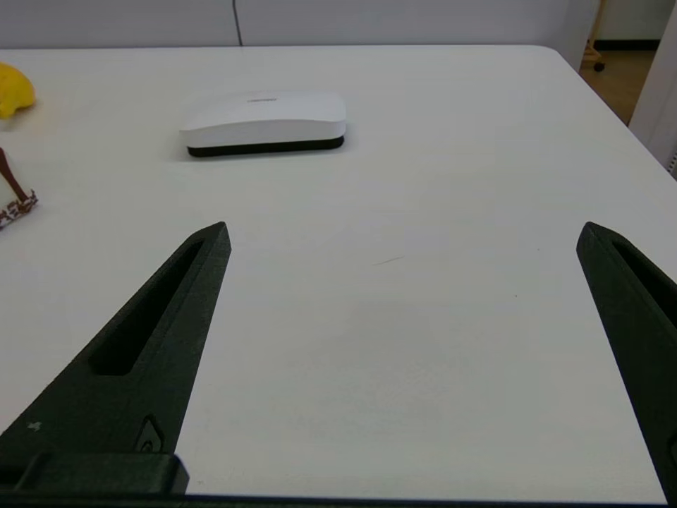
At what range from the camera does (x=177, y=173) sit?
0.401 meters

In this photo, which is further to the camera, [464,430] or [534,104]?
[534,104]

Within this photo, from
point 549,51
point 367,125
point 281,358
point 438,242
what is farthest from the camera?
point 549,51

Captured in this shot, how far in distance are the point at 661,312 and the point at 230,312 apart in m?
0.247

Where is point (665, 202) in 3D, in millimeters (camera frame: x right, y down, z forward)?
(260, -41, 348)

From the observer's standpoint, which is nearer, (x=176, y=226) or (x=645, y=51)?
(x=176, y=226)

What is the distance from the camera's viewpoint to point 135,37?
62.1cm

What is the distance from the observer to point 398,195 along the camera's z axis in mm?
366

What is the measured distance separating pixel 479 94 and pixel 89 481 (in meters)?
0.499

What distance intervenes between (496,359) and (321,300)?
4.48 inches

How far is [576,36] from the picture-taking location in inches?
23.21

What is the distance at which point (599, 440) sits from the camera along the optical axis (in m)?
0.227

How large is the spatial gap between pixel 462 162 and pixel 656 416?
0.325 metres

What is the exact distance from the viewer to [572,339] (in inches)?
10.52

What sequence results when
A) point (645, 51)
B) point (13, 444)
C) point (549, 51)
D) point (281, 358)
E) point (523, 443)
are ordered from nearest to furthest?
point (13, 444)
point (523, 443)
point (281, 358)
point (549, 51)
point (645, 51)

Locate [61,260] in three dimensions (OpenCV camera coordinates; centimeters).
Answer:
(-19.9, 0.5, 33.5)

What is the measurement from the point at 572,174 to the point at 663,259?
10.3cm

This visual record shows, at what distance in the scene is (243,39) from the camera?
0.618 meters

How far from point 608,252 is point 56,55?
2.340 feet

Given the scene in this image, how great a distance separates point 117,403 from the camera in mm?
78

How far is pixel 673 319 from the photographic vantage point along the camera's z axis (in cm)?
9.5

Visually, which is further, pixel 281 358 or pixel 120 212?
pixel 120 212

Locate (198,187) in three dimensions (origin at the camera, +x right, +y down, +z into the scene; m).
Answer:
(-0.116, -0.055, 0.385)
